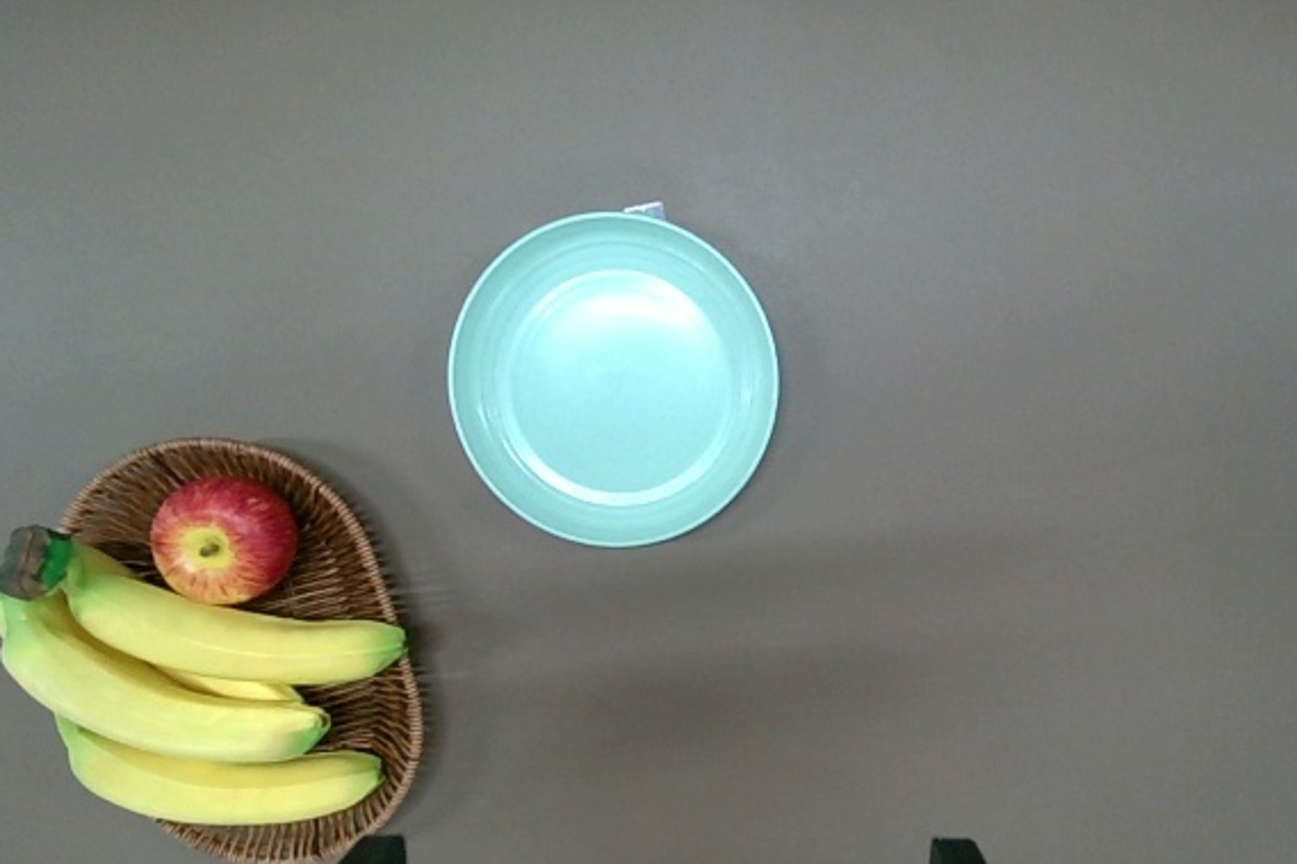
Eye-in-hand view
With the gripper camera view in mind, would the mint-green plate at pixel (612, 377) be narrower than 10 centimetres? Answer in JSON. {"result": false}
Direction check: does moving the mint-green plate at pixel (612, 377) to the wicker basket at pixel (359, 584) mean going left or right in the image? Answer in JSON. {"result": "left"}
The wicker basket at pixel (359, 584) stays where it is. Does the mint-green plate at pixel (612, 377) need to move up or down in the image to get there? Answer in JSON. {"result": "down"}
